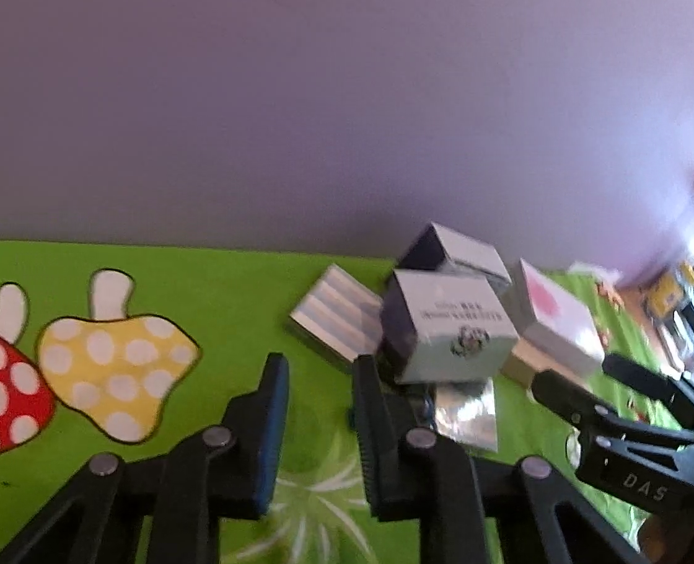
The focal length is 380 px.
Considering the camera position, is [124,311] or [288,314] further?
[288,314]

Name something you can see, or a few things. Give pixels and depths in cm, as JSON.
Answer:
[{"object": "silver packet", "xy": [465, 411], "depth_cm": 17.4}, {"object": "green mushroom-print cloth", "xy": [205, 287], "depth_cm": 15.9}, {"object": "tilted blue-and-white box", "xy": [452, 337], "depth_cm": 14.9}, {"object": "striped flat pack", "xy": [338, 312], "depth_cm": 17.8}]

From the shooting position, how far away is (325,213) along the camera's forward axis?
0.188 meters

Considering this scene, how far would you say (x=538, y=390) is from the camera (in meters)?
0.174

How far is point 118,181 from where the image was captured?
0.129 m

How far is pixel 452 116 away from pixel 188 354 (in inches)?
6.26

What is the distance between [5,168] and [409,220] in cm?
20.5

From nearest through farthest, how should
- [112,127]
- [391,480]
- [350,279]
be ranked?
[391,480] → [112,127] → [350,279]

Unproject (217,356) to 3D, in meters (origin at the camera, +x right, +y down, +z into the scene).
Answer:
(-0.050, 0.030, 0.141)

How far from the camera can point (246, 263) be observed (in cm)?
18.0

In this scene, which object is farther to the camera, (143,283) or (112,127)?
(143,283)

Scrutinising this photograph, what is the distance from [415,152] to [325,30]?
8.0 centimetres

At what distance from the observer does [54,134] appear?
101mm

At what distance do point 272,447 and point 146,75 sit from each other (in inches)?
4.78

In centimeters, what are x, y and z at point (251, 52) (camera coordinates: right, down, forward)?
(-3.2, -8.0, 11.2)

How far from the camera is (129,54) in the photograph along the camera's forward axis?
0.094 metres

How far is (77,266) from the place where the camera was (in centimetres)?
13.2

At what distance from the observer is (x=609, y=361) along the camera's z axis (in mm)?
216
